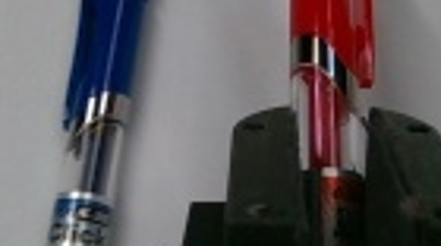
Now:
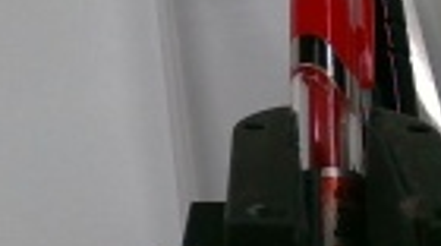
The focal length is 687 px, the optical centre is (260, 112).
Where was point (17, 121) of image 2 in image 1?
out of view
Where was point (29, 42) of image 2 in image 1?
out of view
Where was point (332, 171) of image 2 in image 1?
moved
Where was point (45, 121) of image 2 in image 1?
out of view
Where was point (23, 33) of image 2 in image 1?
out of view
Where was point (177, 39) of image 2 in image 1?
out of view
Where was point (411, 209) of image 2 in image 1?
on the gripper
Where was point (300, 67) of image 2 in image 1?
on the gripper
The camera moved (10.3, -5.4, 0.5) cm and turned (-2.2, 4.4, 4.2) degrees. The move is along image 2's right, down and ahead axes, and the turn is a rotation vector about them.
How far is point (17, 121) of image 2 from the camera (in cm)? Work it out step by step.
In image 1: out of view, so can't triangulate
Estimated depth ≈ 16.5 cm
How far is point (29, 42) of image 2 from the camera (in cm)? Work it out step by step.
In image 1: out of view, so can't triangulate
Estimated depth ≈ 17.2 cm
